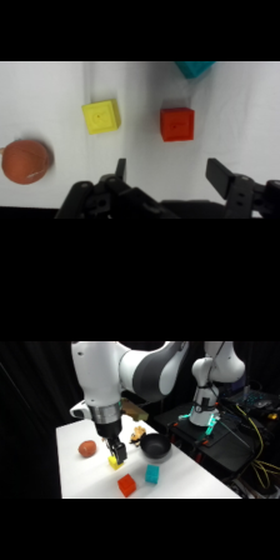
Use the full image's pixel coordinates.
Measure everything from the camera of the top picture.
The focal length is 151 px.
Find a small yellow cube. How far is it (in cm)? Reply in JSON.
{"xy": [101, 116], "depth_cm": 28.1}
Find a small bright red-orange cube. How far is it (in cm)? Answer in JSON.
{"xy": [178, 124], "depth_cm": 28.0}
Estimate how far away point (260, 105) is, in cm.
31.3
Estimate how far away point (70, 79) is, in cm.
30.9
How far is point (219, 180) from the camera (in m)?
0.128
